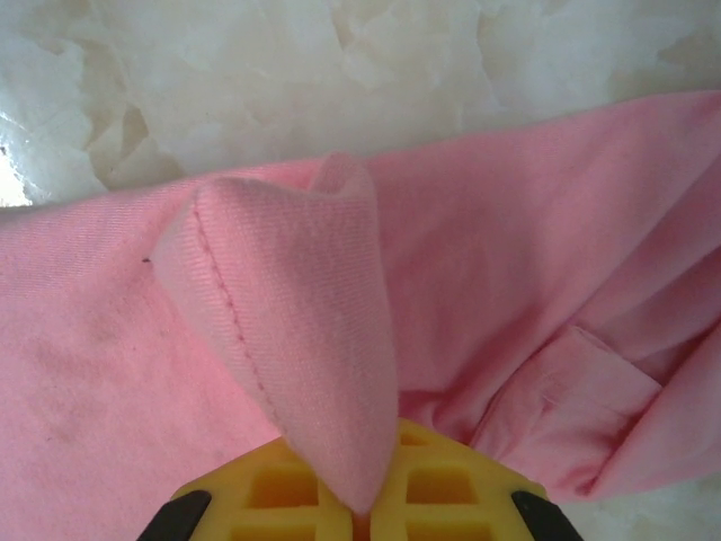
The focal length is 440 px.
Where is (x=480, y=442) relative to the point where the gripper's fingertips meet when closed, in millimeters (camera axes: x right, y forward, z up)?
(39, 54, -20)

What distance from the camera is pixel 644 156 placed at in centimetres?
14.1

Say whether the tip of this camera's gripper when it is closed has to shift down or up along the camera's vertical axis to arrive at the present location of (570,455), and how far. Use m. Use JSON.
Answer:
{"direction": "down", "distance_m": 0.032}

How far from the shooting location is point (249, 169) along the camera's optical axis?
139 millimetres

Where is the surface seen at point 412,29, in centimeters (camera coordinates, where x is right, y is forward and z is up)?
(1.6, 13.6, 7.6)

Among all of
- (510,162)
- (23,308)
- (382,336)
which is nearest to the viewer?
(382,336)

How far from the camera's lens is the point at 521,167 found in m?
0.146

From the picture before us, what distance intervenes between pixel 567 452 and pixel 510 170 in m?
0.106

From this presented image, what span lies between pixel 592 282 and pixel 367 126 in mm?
88

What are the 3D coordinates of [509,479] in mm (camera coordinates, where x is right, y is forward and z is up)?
(22, 66, -31)

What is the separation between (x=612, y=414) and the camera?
158 mm

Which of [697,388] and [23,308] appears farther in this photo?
[697,388]

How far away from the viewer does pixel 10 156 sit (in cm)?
13.2

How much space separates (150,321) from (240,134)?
6.3cm

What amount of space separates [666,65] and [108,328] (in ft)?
0.647

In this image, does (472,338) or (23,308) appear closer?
(23,308)

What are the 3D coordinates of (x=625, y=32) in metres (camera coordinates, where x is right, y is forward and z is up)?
(0.087, 0.144, 0.080)

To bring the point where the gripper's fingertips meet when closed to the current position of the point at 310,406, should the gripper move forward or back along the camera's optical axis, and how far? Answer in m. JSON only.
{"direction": "back", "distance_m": 0.037}

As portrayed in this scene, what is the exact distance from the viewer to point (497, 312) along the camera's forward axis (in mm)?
148

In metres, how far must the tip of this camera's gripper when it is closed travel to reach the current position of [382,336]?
0.037

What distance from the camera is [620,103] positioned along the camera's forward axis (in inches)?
5.83

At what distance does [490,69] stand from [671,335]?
0.355ft

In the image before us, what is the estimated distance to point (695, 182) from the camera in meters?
0.138

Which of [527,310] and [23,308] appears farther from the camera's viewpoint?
[527,310]

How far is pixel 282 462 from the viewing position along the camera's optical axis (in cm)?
7.1

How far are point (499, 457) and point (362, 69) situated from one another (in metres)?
0.135

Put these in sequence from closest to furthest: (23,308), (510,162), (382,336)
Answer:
(382,336), (23,308), (510,162)
